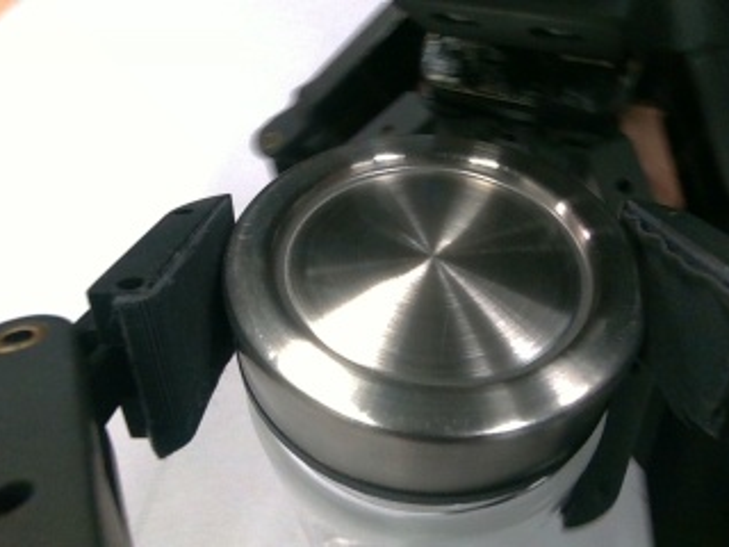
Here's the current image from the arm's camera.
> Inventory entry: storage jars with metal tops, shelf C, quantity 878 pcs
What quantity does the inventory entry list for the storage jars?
The entry lists a quantity of 878 pcs.
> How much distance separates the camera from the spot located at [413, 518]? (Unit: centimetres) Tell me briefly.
Depth: 7.8 cm.
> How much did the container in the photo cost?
The photo can't tell.
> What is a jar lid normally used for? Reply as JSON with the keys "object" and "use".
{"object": "jar lid", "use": "closing a jar to keep its contents in"}
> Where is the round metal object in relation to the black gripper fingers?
The round metal object is between the black gripper fingers.
